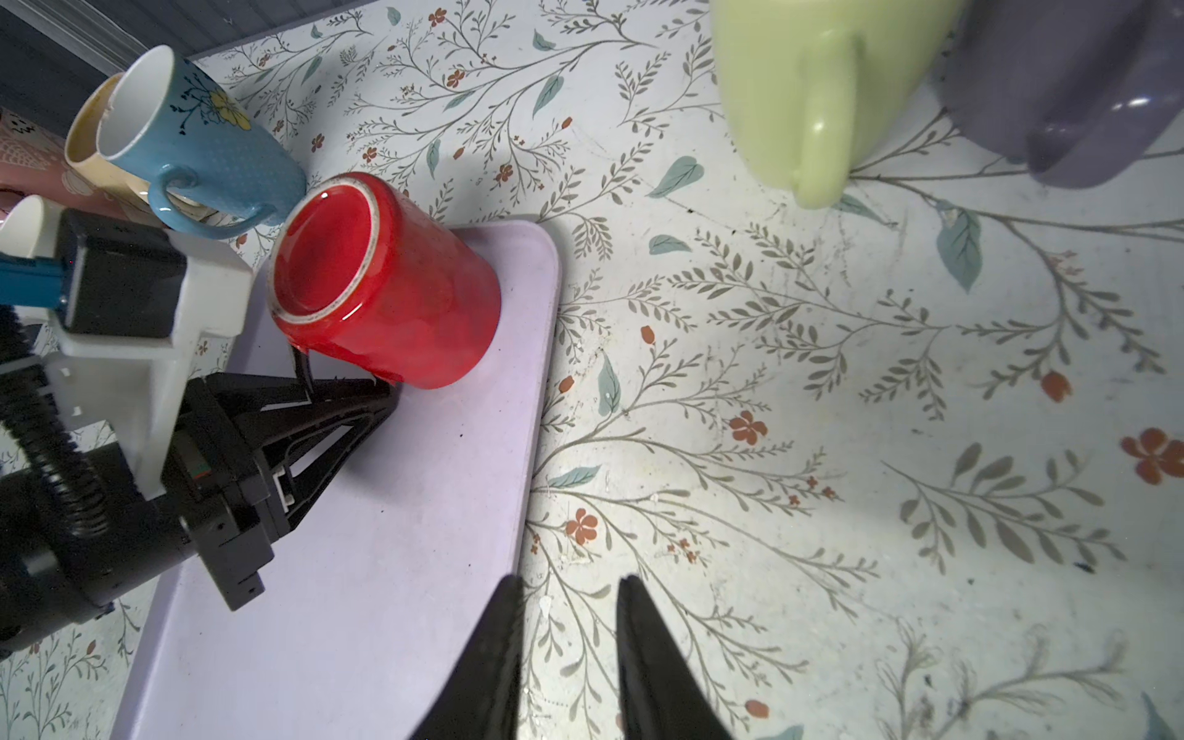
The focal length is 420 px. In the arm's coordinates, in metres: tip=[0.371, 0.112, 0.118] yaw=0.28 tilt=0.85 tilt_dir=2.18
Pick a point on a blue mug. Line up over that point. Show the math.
Blue mug: at (179, 134)
Where the gripper would land: (648, 553)
Offset right in the picture ≈ -0.272 m
Offset up in the picture ≈ 0.237 m
Picture right, in the arm's axes = (cos(yaw), sin(yaw)) = (cos(0.28), sin(0.28)) = (0.961, 0.276)
Picture up, in the arm's axes = (-sin(yaw), cos(yaw)) = (-0.276, 0.961)
Move = offset right × picture right + offset up × picture up = -0.272 × (0.961, 0.276) + 0.237 × (-0.276, 0.961) = (-0.327, 0.153) m
New position = tip + move = (0.371, 0.112) + (-0.327, 0.153) = (0.044, 0.265) m
Length of the move = √((-0.327)² + 0.153²) = 0.361 m
Lined up already (within 0.02 m)? 0.361 ≥ 0.02, so no
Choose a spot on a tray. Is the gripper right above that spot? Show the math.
Tray: at (330, 658)
Where the gripper would land: (648, 553)
Offset right in the picture ≈ -0.183 m
Offset up in the picture ≈ -0.054 m
Picture right, in the arm's axes = (cos(yaw), sin(yaw)) = (cos(0.28), sin(0.28)) = (0.961, 0.276)
Picture up, in the arm's axes = (-sin(yaw), cos(yaw)) = (-0.276, 0.961)
Move = offset right × picture right + offset up × picture up = -0.183 × (0.961, 0.276) + (-0.054) × (-0.276, 0.961) = (-0.161, -0.102) m
New position = tip + move = (0.371, 0.112) + (-0.161, -0.102) = (0.210, 0.010) m
Length of the move = √((-0.161)² + (-0.102)²) = 0.191 m
Lined up (within 0.02 m)? 0.191 ≥ 0.02, so no
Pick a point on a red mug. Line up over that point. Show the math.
Red mug: at (384, 296)
Where the gripper would land: (648, 553)
Offset right in the picture ≈ -0.094 m
Offset up in the picture ≈ 0.102 m
Picture right, in the arm's axes = (cos(yaw), sin(yaw)) = (cos(0.28), sin(0.28)) = (0.961, 0.276)
Picture up, in the arm's axes = (-sin(yaw), cos(yaw)) = (-0.276, 0.961)
Move = offset right × picture right + offset up × picture up = -0.094 × (0.961, 0.276) + 0.102 × (-0.276, 0.961) = (-0.118, 0.072) m
New position = tip + move = (0.371, 0.112) + (-0.118, 0.072) = (0.253, 0.184) m
Length of the move = √((-0.118)² + 0.072²) = 0.138 m
Lined up already (within 0.02 m)? 0.138 ≥ 0.02, so no
